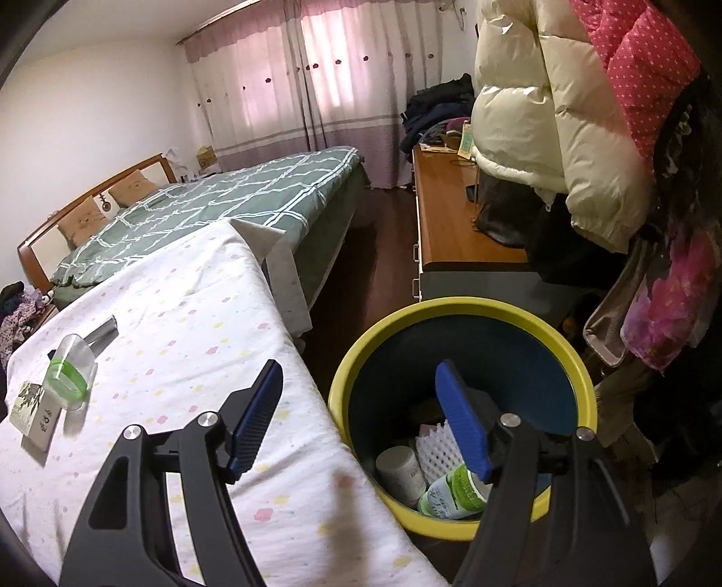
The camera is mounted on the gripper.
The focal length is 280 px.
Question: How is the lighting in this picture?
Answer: Daylight glows through the curtains at the back, while the right side of the room is rather dark.

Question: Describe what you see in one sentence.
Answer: Two dark gripper fingers reach over a cloth-covered table and a yellow-rimmed bin in a bedroom with a bed, curtains and hanging clothes.

Question: What's the distance to the point at column 451, row 492 from the camera position? Report lengths in centimeters. Leave out the unit.
Answer: 18.2

Question: For this image, determine the depth of the spot at pixel column 247, row 371. Report lengths in centimeters. Leave out the unit.
Answer: 18.8

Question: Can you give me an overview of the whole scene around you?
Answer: I'm in a bedroom, beside a table covered with a white patterned cloth that has a clear cup and a small box on it. Next to the table is a round bin with a yellow rim and a few items inside. Behind them are a bed with a green and white cover, a wooden-topped cabinet, closed curtains and some hanging clothes, including a cream puffer jacket.

